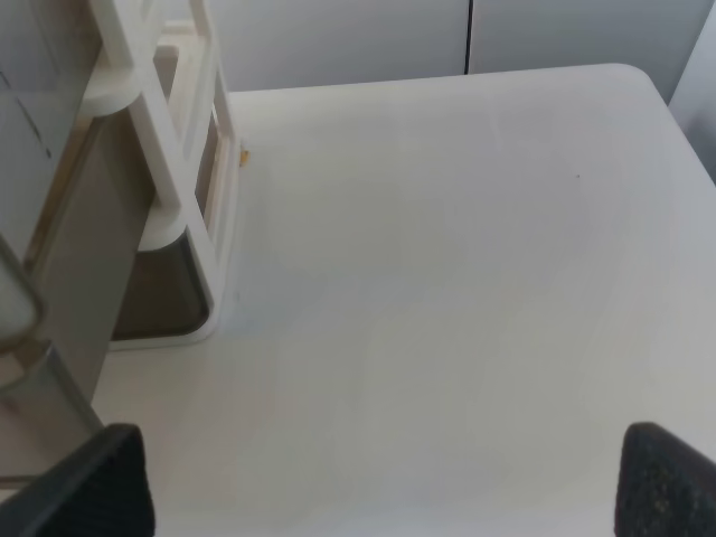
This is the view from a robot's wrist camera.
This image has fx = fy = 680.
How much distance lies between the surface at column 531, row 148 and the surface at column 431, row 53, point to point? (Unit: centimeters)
Around 19.5 centimeters, point to point.

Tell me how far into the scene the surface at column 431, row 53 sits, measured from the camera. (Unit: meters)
Depth: 0.680 meters.

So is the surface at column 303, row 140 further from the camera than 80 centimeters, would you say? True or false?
false

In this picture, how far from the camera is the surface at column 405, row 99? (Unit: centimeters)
Estimated at 58.6 centimeters.

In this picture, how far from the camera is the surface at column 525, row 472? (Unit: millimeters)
367 millimeters or so.

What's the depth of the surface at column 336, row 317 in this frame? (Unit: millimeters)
That's 442 millimeters.

